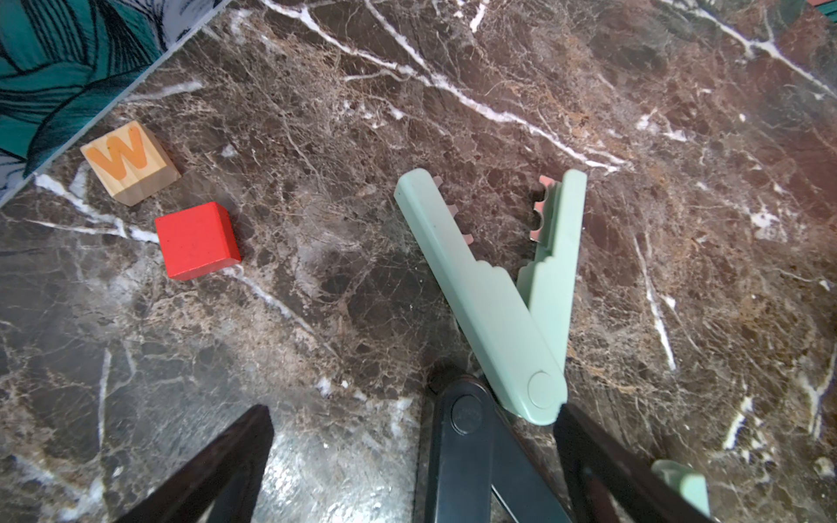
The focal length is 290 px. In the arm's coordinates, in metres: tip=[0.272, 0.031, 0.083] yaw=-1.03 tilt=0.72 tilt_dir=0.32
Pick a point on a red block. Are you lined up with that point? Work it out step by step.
Red block: at (199, 247)
Where the gripper would land, going straight down: (388, 380)
Offset right in the image ≈ -0.098 m
Offset up in the image ≈ 0.064 m
Image right, in the arm's axes = (cos(yaw), sin(yaw)) = (cos(-1.03), sin(-1.03)) = (0.515, -0.857)
Image up, in the arm's axes = (-sin(yaw), cos(yaw)) = (0.857, 0.515)
Move = offset right × image right + offset up × image up = -0.098 × (0.515, -0.857) + 0.064 × (0.857, 0.515) = (0.004, 0.117) m
Target = tip + move = (0.272, 0.031) + (0.004, 0.117) = (0.276, 0.148) m
Distance to move = √(0.004² + 0.117²) = 0.117 m
Lined up (within 0.02 m)? 0.117 ≥ 0.02, so no
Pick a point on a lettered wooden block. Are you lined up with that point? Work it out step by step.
Lettered wooden block: at (129, 160)
Where the gripper would land, going straight down: (388, 380)
Offset right in the image ≈ -0.136 m
Offset up in the image ≈ 0.105 m
Image right, in the arm's axes = (cos(yaw), sin(yaw)) = (cos(-1.03), sin(-1.03)) = (0.515, -0.857)
Image up, in the arm's axes = (-sin(yaw), cos(yaw)) = (0.857, 0.515)
Move = offset right × image right + offset up × image up = -0.136 × (0.515, -0.857) + 0.105 × (0.857, 0.515) = (0.020, 0.171) m
Target = tip + move = (0.272, 0.031) + (0.020, 0.171) = (0.292, 0.202) m
Distance to move = √(0.020² + 0.171²) = 0.172 m
Lined up (within 0.02 m)? 0.172 ≥ 0.02, so no
